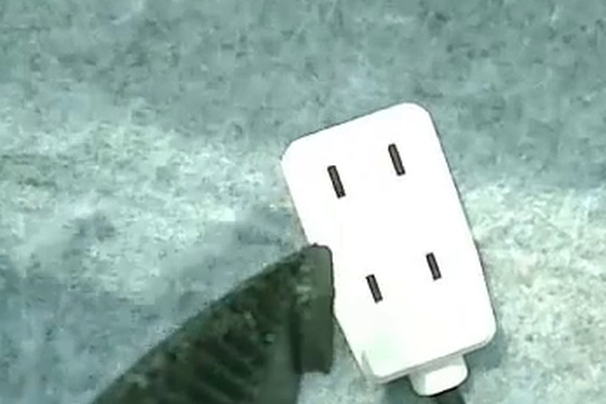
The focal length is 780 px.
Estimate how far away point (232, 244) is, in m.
0.165
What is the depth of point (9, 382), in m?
0.164
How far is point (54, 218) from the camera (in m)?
0.165
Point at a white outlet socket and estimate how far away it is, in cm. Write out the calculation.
Pixel: (390, 223)
Opposite edges: (348, 120), (443, 390)
Apparent size = √((443 - 348)² + (390 - 120)²) = 286 px
Real size ≈ 5.8 cm
Depth = focal length × real size / apparent size = 780 × 5.8 / 286 = 15.8 cm
